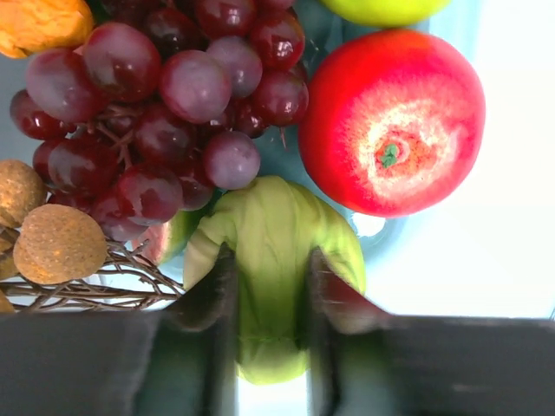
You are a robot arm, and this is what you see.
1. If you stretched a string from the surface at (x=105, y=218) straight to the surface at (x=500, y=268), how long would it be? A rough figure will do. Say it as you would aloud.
twenty-two centimetres
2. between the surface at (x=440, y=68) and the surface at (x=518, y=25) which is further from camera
the surface at (x=518, y=25)
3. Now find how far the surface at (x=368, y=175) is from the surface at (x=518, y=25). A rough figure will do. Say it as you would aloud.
twelve centimetres
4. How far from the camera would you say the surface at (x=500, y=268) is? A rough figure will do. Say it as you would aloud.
twenty centimetres
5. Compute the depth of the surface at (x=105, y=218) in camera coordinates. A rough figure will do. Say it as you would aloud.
eleven centimetres
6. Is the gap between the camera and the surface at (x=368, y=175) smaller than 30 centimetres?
yes
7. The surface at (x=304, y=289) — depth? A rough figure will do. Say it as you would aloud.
eleven centimetres
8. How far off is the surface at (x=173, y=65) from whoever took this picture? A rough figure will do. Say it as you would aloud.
ten centimetres
